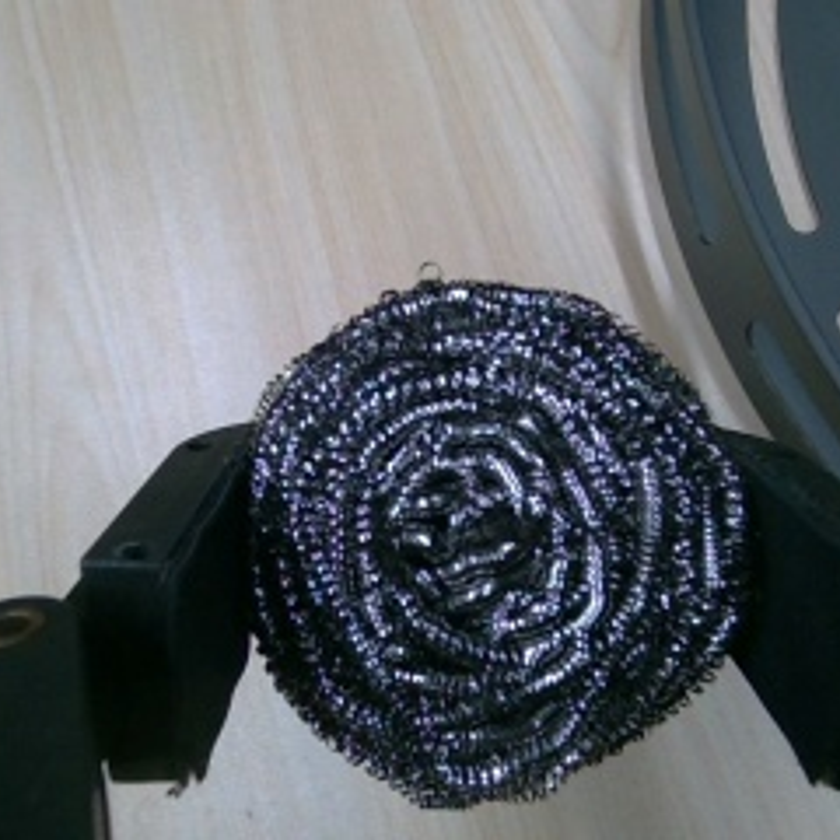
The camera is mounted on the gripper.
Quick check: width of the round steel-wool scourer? 4.9 centimetres
